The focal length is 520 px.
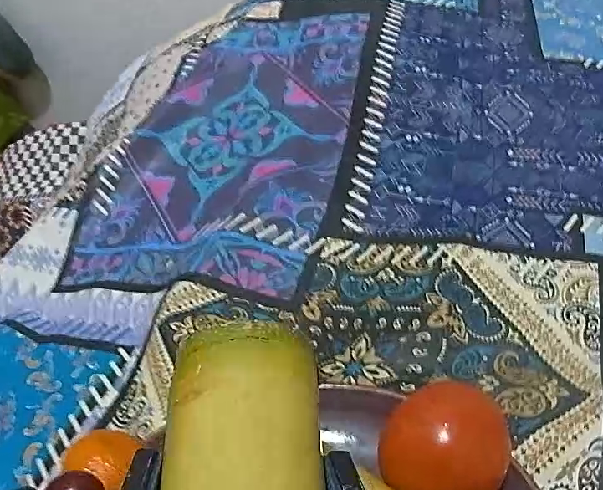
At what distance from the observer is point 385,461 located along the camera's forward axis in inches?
6.32

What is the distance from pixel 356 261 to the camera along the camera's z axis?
0.288 meters

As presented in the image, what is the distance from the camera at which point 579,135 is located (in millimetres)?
298

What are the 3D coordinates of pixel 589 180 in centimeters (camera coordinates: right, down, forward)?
(17.5, -4.6, 28.0)

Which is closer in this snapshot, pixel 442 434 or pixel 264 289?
pixel 442 434

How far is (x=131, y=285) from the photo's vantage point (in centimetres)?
31.2

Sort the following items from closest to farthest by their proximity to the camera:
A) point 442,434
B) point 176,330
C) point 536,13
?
point 442,434 < point 176,330 < point 536,13

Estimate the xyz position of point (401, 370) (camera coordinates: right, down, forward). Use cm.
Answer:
(4.6, 5.6, 22.7)

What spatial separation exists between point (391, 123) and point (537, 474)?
0.786 ft

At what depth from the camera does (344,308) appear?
26.6cm

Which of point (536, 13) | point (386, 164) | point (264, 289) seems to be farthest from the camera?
point (536, 13)

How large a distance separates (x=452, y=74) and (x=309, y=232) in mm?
166

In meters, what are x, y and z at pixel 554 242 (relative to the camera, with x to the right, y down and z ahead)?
(0.139, -0.007, 0.261)

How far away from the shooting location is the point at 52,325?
1.018 ft

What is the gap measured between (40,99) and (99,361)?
146.2cm

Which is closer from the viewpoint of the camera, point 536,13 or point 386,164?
point 386,164

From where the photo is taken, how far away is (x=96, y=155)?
512mm

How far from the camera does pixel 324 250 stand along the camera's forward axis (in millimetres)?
297

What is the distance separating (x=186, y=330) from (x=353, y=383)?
0.307 ft

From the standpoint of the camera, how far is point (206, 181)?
361mm

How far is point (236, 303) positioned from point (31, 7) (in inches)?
55.01

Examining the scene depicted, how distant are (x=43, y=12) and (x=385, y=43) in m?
1.266

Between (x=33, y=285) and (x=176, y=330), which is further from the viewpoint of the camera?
(x=33, y=285)
